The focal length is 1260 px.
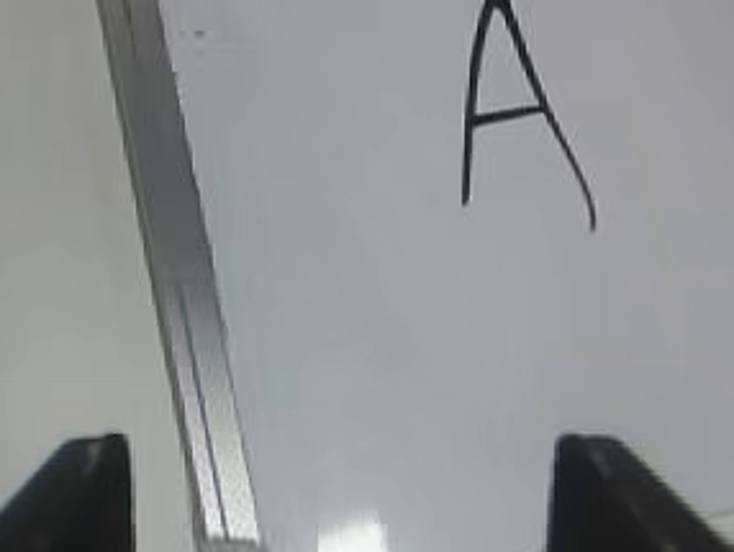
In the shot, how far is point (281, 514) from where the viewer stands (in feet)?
1.337

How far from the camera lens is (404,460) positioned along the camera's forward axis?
415mm

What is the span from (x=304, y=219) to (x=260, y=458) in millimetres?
78

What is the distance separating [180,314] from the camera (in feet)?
1.320

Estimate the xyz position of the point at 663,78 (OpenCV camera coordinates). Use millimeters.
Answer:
(101, -68, 434)

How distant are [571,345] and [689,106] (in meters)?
0.092

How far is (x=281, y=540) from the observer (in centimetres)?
40.8

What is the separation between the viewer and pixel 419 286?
0.417 meters

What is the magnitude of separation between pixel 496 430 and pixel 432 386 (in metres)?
0.026

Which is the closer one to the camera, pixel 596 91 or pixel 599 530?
pixel 599 530

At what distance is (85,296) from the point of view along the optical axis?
400 mm

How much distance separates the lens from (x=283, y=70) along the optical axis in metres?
0.410

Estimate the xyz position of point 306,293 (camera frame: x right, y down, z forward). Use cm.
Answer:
(-2.0, 0.6, 41.0)

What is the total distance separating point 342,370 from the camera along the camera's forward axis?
412 millimetres

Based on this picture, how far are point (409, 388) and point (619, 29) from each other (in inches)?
5.57

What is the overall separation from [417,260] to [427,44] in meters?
0.072

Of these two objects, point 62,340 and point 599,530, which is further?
point 62,340

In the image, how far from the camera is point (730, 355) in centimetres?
43.7

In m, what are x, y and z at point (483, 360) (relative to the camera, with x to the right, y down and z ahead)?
(0.038, 0.028, 0.421)

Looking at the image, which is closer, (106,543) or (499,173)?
(106,543)

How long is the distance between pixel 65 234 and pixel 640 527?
324 mm
